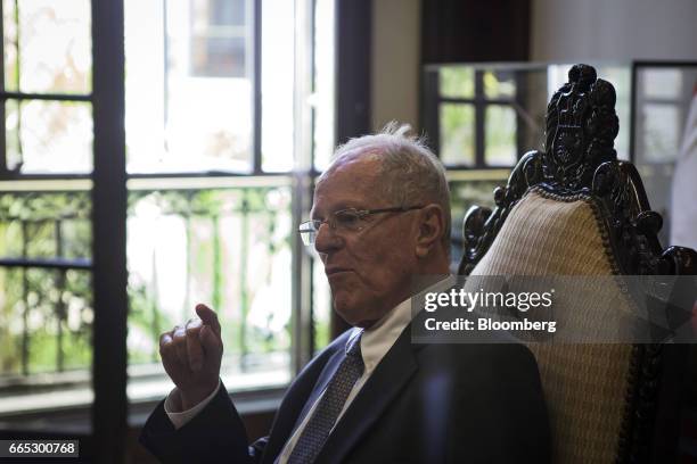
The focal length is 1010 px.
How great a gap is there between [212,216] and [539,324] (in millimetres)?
3567

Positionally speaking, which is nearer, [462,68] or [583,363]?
[583,363]

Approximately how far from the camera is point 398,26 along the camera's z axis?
4.10 metres

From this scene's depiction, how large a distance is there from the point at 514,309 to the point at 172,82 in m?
3.54

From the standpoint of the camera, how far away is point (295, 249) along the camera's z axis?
3.94 m

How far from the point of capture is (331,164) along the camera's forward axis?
152 centimetres

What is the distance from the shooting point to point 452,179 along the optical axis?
12.4 feet

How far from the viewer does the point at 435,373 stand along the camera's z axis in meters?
1.35

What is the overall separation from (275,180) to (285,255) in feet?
1.19

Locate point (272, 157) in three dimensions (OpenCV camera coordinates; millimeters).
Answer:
(-341, -335, 4520)

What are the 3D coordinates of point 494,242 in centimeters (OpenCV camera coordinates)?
(23, 2, 157)

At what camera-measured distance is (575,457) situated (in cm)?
130

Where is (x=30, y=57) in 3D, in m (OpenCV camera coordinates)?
(-0.99, -0.54, 3.12)

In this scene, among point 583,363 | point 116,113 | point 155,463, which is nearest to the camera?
point 583,363

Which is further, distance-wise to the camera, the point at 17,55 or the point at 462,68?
the point at 462,68

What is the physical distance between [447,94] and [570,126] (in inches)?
98.5

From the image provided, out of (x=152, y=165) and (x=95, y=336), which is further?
(x=152, y=165)

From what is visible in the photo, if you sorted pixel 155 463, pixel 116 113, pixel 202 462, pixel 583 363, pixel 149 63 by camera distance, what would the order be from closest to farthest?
pixel 583 363
pixel 202 462
pixel 116 113
pixel 155 463
pixel 149 63

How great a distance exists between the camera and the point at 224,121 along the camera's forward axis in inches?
183

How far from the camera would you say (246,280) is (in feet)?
15.8

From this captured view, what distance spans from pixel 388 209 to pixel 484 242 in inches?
11.1

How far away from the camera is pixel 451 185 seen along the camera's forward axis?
3758 mm

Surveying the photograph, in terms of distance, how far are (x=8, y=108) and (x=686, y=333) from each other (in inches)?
94.7
